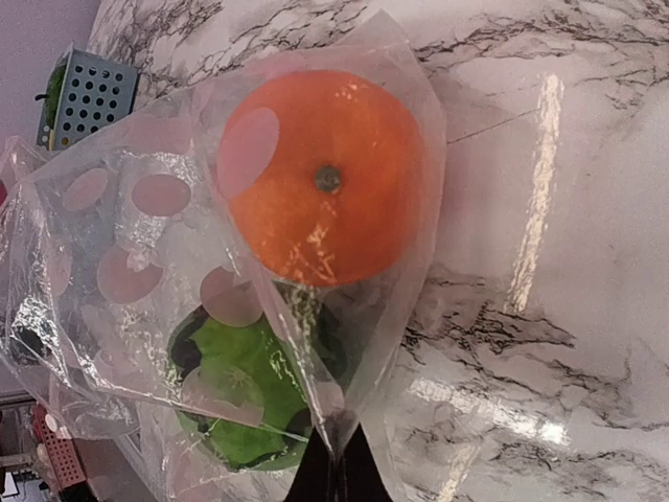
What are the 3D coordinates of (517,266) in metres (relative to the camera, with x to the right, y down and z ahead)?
(0.071, 0.006, 0.120)

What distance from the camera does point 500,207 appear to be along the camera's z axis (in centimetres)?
12.4

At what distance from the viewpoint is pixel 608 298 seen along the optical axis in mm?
98

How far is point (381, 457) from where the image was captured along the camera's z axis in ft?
0.510

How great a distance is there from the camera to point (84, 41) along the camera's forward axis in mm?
595

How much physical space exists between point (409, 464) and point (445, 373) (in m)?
0.052

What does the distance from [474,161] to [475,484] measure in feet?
0.451

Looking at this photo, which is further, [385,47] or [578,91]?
[385,47]

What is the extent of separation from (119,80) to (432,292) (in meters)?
0.365

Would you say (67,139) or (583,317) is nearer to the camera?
(583,317)

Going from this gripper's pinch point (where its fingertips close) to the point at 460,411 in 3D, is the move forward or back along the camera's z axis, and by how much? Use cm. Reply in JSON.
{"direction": "forward", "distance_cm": 3.9}

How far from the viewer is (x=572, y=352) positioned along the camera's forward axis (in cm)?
10.6

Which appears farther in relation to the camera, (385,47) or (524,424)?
(385,47)

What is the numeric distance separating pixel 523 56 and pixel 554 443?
0.152 metres

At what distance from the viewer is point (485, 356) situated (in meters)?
0.127

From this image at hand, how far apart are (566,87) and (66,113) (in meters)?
0.388

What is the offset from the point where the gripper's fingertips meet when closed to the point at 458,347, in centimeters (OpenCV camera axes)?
(5.2, -1.2, 4.1)

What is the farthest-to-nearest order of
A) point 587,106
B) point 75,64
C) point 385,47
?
point 75,64 > point 385,47 > point 587,106

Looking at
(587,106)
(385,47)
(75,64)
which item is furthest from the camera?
(75,64)

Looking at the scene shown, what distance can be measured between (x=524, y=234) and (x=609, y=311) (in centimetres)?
4.3

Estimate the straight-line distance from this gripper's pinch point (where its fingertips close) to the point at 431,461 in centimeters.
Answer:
7.9

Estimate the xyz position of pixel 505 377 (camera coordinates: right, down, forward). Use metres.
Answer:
(0.069, 0.050, 0.122)

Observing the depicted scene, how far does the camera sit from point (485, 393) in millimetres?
126

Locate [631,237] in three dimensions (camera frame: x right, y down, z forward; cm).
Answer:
(10.5, -0.4, 9.3)

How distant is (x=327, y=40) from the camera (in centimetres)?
17.1

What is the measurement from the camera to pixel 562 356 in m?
0.108

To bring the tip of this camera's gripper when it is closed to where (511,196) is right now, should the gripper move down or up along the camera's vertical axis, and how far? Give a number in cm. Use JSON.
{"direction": "up", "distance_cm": 7.1}
